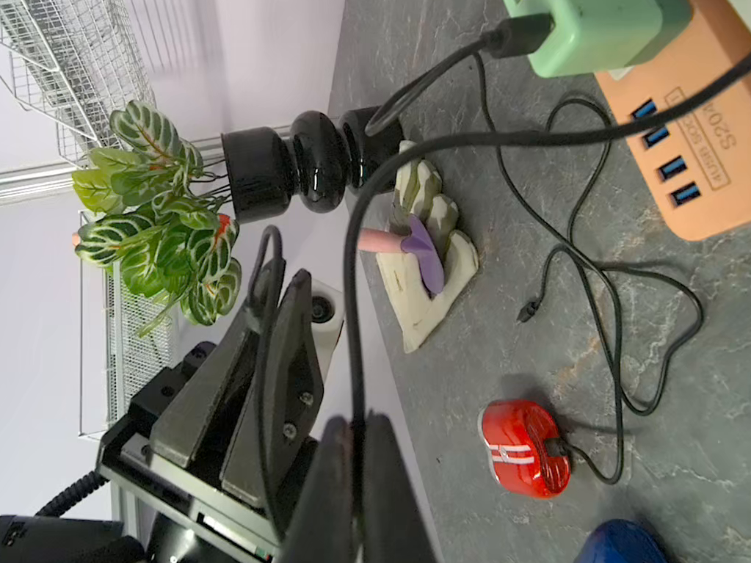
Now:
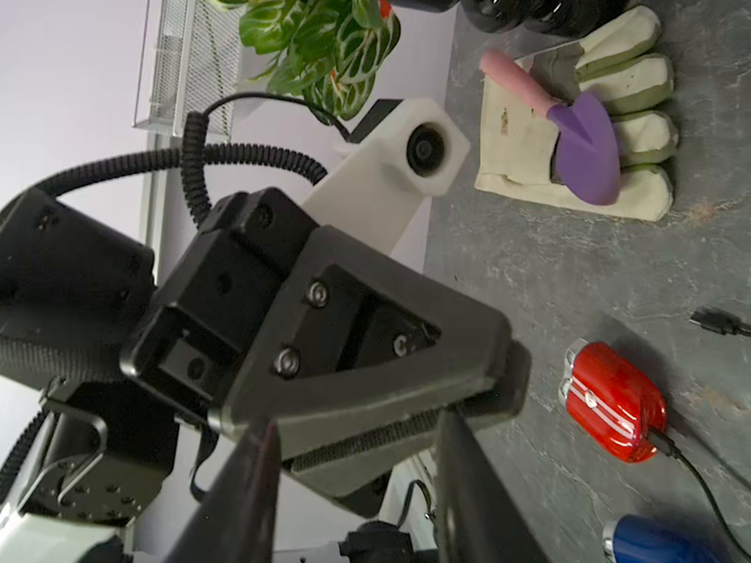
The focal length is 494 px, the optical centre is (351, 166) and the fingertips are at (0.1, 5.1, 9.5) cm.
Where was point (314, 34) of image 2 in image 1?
[173, 255]
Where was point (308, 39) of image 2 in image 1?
[169, 261]
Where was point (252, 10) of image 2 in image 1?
[125, 259]
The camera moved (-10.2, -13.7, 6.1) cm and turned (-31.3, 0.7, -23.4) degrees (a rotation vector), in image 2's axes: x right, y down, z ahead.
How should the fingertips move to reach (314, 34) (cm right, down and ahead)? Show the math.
Match in image 1: (173, 255)
Lens distortion: small, but non-square pixels can throw off triangulation
Depth by eye ~ 31.6 cm
Right of the camera ~ -2.3 cm
Down from the camera ~ -7.8 cm
Offset = (right, down, depth) - fingertips = (-2.3, -7.8, 31.6) - (0.1, 5.1, 9.5) = (-2.4, -12.9, 22.1) cm
If I closed now, would that point be between the fingertips? no
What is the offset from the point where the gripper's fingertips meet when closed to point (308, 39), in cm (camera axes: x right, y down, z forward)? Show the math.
Match in image 1: (169, 261)
Lens distortion: small, but non-square pixels can throw off triangulation
Depth by eye ~ 31.7 cm
Right of the camera ~ -2.7 cm
Down from the camera ~ -7.6 cm
Offset = (right, down, depth) - fingertips = (-2.7, -7.6, 31.7) - (0.1, 5.1, 9.5) = (-2.8, -12.7, 22.2) cm
If I closed now, would that point be between the fingertips? no
